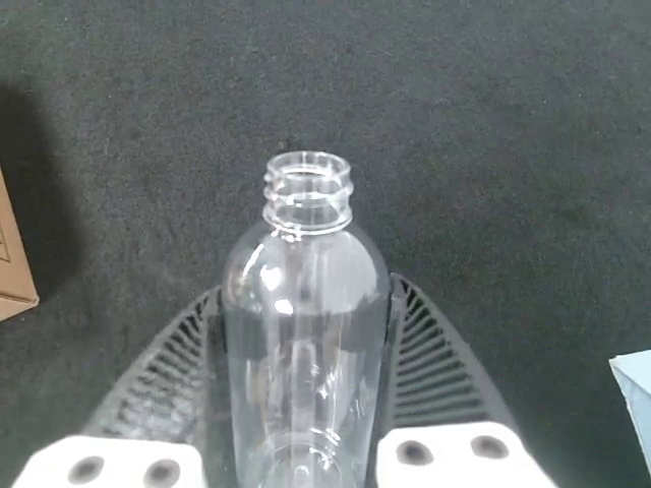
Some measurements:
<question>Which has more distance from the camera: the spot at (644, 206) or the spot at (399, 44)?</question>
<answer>The spot at (399, 44)</answer>
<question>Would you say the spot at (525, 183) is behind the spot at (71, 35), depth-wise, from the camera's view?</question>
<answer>Nope</answer>
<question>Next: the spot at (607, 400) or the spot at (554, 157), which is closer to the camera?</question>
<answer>The spot at (607, 400)</answer>
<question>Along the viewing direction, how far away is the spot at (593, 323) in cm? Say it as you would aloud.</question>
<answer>Twenty-one centimetres</answer>
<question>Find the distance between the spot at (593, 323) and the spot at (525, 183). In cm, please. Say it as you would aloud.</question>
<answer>Seven centimetres</answer>
